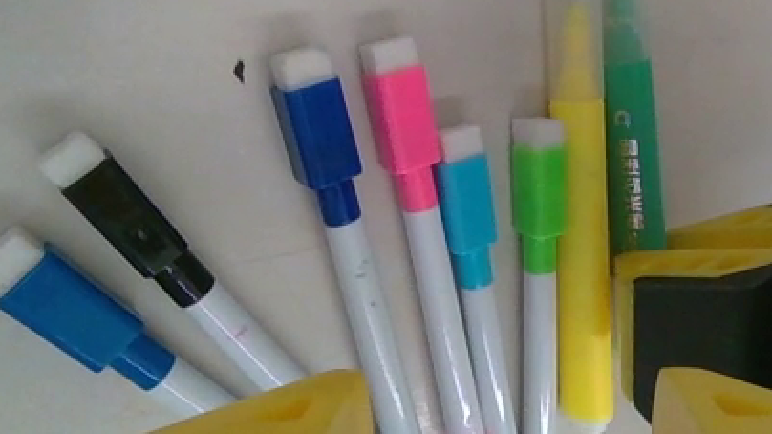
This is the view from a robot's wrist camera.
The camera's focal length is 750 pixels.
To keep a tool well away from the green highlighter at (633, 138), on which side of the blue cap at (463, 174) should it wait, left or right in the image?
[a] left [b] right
a

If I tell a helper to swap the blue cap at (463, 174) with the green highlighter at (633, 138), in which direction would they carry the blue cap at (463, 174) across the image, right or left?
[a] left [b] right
b

